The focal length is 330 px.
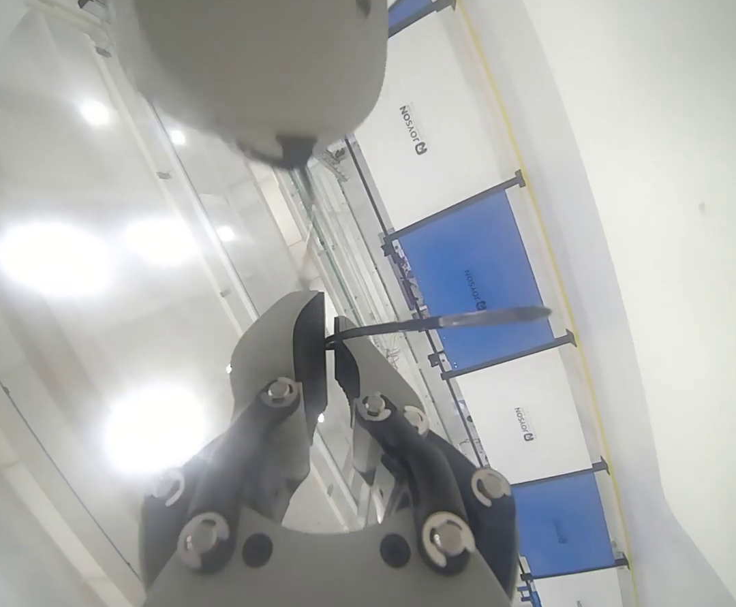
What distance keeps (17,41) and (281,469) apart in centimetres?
606.4

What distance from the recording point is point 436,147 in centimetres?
289.5

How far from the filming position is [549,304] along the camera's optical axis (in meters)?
3.078

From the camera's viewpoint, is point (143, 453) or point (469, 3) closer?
point (469, 3)

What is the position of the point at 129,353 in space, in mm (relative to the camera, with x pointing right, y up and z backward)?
(-3151, -648, -3918)

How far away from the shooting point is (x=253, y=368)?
0.320 feet

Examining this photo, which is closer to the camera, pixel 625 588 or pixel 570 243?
pixel 570 243

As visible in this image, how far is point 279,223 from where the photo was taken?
5249 millimetres

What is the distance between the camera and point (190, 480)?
67 mm

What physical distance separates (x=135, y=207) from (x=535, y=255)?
4651 mm

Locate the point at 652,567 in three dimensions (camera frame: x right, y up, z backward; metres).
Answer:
(2.395, -2.185, -2.564)

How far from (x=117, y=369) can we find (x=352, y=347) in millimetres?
5052

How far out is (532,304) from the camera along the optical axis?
10.240 feet

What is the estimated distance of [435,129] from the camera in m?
2.867

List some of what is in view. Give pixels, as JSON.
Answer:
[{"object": "zip tie", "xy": [454, 321]}]

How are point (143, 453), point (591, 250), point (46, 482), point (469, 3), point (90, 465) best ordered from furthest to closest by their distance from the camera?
point (143, 453) → point (90, 465) → point (46, 482) → point (469, 3) → point (591, 250)

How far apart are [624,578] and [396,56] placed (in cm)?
558.4

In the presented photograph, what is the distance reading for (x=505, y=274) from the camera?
3.087 metres
